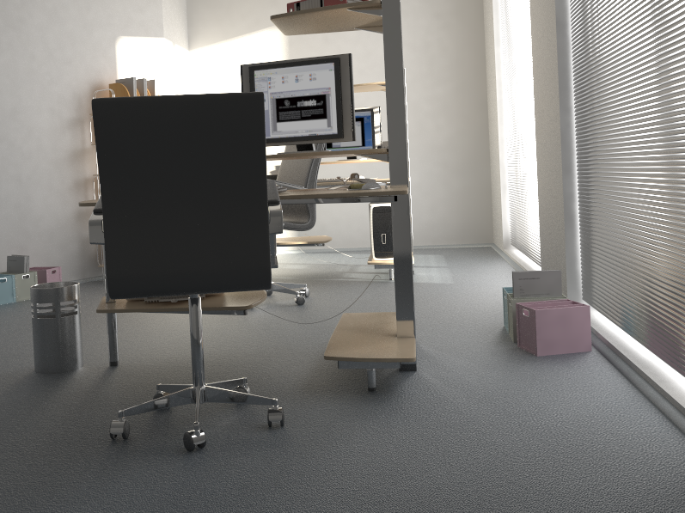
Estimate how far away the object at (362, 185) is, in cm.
291.0
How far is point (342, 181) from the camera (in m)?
3.165
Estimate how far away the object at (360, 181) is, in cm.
310.7
